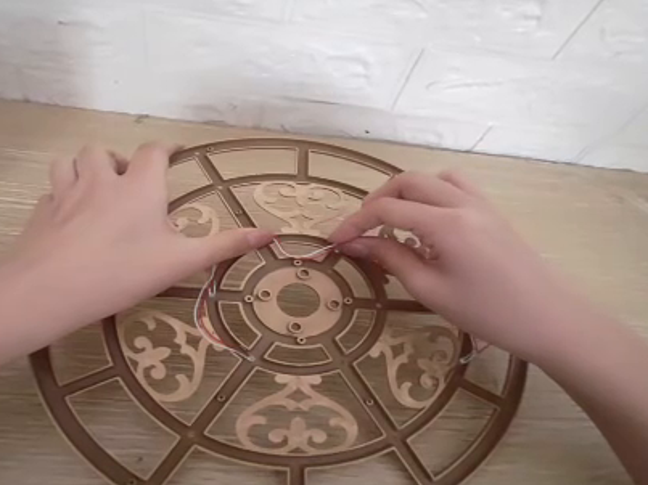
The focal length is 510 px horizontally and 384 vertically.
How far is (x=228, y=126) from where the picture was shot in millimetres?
424

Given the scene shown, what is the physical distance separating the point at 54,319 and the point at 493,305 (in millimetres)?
177

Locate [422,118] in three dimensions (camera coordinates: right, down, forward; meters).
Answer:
(0.083, -0.143, 0.437)

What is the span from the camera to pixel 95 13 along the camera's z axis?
31.9 centimetres

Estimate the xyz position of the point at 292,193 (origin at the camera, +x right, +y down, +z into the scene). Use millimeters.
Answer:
(-20, -39, 297)

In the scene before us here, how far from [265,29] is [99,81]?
0.145 meters

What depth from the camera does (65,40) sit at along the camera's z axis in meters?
0.337

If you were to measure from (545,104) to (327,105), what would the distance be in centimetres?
17.8

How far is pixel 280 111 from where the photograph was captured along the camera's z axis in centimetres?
41.9

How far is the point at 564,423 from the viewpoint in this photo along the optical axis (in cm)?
30.4

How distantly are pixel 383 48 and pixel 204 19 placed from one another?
133 millimetres

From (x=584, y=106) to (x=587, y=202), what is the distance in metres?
0.106

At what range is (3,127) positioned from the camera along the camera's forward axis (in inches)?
14.54

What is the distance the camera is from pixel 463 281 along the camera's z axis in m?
0.232

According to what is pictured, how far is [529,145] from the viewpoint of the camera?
0.472 meters

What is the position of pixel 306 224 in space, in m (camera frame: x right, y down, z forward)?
(-0.012, -0.015, 0.292)

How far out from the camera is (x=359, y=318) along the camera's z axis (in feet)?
0.924

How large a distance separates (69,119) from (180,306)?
26.7cm
